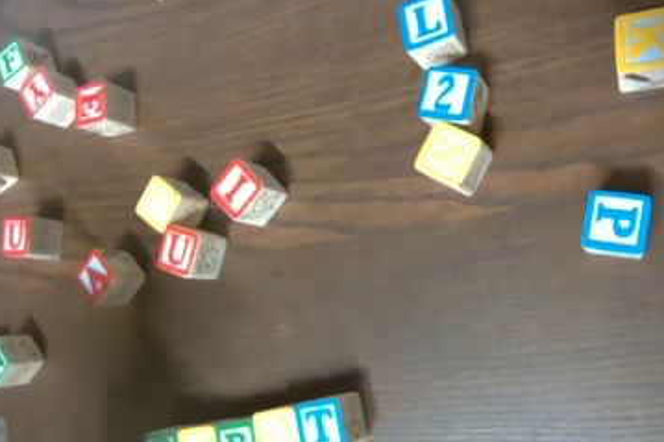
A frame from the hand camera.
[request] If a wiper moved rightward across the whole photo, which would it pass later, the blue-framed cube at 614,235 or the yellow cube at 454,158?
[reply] the blue-framed cube
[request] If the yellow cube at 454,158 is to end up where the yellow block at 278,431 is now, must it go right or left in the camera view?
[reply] left
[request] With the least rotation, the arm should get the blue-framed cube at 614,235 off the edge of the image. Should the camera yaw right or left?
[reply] left
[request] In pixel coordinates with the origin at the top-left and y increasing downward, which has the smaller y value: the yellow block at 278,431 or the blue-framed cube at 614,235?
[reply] the blue-framed cube
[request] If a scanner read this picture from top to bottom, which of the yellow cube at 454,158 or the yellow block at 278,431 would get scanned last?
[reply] the yellow block
